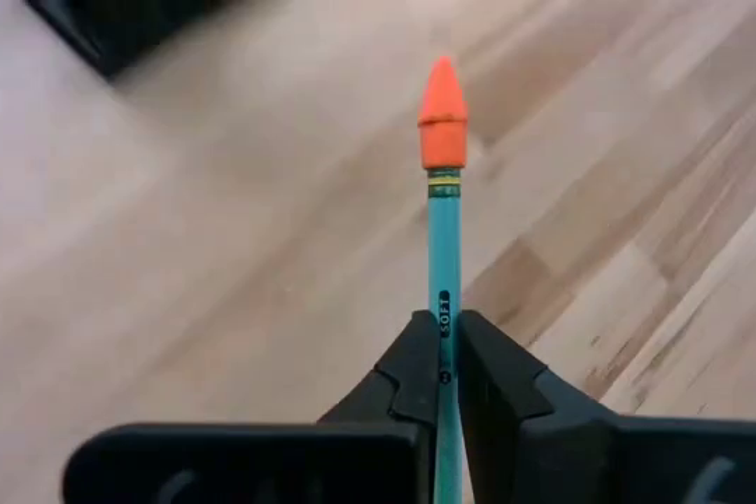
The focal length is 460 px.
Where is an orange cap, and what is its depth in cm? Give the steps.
Position in the image: (440, 97)
Endpoints: (420, 112), (468, 112)
Size in pixels = 468 - 420 = 48 px
Real size ≈ 1.0 cm
Distance = focal length × real size / size in pixels = 460 × 1.0 / 48 = 9.6 cm
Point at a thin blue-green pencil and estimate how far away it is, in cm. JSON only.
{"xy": [443, 223], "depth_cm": 9.8}
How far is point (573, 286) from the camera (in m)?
0.243
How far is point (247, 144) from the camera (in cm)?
22.2
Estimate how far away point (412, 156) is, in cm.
23.9
